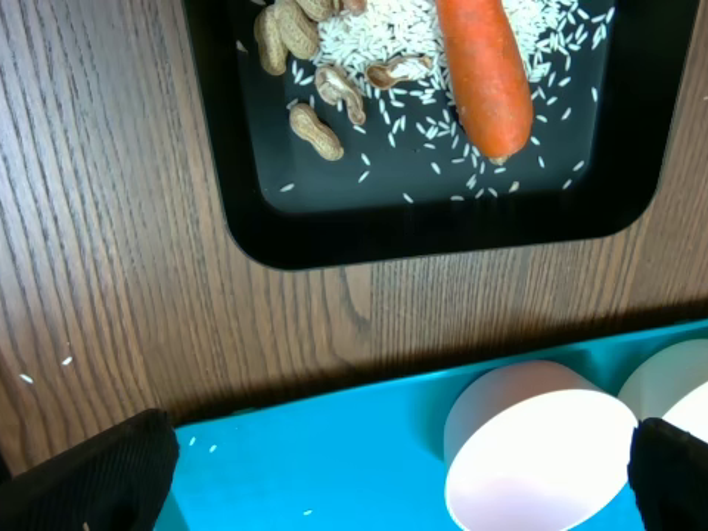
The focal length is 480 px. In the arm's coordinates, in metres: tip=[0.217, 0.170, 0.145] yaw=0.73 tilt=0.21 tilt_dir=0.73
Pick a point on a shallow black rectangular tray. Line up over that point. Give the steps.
Shallow black rectangular tray: at (338, 226)
Where the gripper would land: (336, 201)
Gap right in the image ~ 0.000 m
Gap up in the image ~ -0.011 m
Image right, in the arm's axes = (cos(yaw), sin(yaw)) = (cos(0.73), sin(0.73)) = (0.745, 0.667)
Image up, in the arm's axes = (-sin(yaw), cos(yaw)) = (-0.667, 0.745)
Move = gap right * image right + gap up * image up = 0.000 * (0.745, 0.667) + (-0.011) * (-0.667, 0.745) = (0.007, -0.008) m
Goal = tip + move = (0.217, 0.170) + (0.007, -0.008) = (0.224, 0.162) m
Length of the move = sqrt(0.007**2 + (-0.008)**2) = 0.011 m
Lined up before the move (within 0.02 m)? 0.011 < 0.02, so yes
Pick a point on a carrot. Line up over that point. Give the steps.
Carrot: at (486, 67)
Where the gripper would land: (336, 201)
Gap right in the image ~ 0.058 m
Gap up in the image ~ 0.061 m
Image right, in the arm's axes = (cos(yaw), sin(yaw)) = (cos(0.73), sin(0.73)) = (0.745, 0.667)
Image up, in the arm's axes = (-sin(yaw), cos(yaw)) = (-0.667, 0.745)
Move = gap right * image right + gap up * image up = 0.058 * (0.745, 0.667) + 0.061 * (-0.667, 0.745) = (0.003, 0.084) m
Goal = tip + move = (0.217, 0.170) + (0.003, 0.084) = (0.220, 0.254) m
Length of the move = sqrt(0.003**2 + 0.084**2) = 0.084 m
Lined up before the move (within 0.02 m)? 0.084 >= 0.02, so no
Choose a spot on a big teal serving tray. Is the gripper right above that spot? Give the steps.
Big teal serving tray: at (325, 462)
Where the gripper would land: (336, 201)
Gap right in the image ~ -0.016 m
Gap up in the image ~ -0.171 m
Image right, in the arm's axes = (cos(yaw), sin(yaw)) = (cos(0.73), sin(0.73)) = (0.745, 0.667)
Image up, in the arm's axes = (-sin(yaw), cos(yaw)) = (-0.667, 0.745)
Move = gap right * image right + gap up * image up = -0.016 * (0.745, 0.667) + (-0.171) * (-0.667, 0.745) = (0.102, -0.138) m
Goal = tip + move = (0.217, 0.170) + (0.102, -0.138) = (0.319, 0.032) m
Length of the move = sqrt(0.102**2 + (-0.138)**2) = 0.172 m
Lined up (within 0.02 m)? 0.172 >= 0.02, so no
